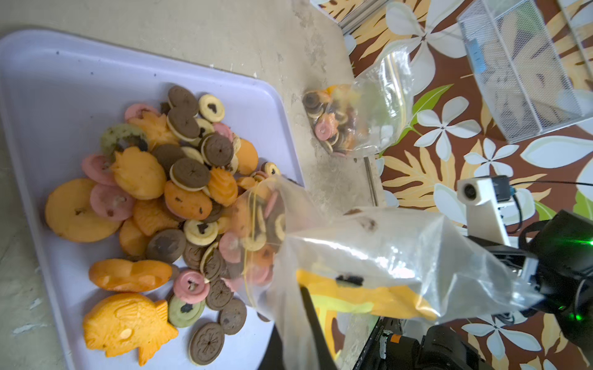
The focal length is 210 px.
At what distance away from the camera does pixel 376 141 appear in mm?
385

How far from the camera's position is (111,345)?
5.41 inches

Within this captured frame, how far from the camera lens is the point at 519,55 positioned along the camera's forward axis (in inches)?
17.88

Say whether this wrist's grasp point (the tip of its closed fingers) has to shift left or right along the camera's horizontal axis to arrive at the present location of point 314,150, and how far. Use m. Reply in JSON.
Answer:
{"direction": "right", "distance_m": 0.038}

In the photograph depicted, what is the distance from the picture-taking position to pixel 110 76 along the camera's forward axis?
178 millimetres

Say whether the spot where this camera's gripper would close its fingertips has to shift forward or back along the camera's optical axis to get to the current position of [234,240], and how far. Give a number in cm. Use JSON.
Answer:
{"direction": "forward", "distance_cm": 10.6}

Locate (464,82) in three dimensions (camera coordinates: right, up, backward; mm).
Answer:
(425, 235, -519)

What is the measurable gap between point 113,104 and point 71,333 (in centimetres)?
16.0

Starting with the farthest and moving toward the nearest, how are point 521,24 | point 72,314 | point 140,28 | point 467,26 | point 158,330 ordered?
point 521,24
point 467,26
point 140,28
point 158,330
point 72,314

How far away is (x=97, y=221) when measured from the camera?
0.15 meters

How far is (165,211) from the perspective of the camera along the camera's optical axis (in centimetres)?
17.2

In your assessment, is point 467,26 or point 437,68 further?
point 437,68

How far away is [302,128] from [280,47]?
0.466 feet

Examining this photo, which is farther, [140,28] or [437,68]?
[437,68]

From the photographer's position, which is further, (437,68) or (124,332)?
(437,68)

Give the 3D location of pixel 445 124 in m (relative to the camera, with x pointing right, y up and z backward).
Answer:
(0.404, 0.147, -0.555)

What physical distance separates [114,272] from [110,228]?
34 millimetres

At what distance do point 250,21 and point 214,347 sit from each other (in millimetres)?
409

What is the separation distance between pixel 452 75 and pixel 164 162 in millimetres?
672

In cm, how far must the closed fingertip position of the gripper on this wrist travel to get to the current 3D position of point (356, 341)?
37.1

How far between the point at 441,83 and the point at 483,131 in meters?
0.15

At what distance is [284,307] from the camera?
0.256ft

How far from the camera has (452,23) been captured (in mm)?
519

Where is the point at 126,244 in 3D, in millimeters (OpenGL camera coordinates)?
(-126, -43, -155)

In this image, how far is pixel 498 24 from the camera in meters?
0.47

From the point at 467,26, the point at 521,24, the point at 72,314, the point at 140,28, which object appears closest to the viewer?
the point at 72,314

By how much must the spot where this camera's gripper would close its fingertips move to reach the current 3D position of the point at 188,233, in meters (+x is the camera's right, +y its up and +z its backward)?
(-0.093, 0.009, -0.086)
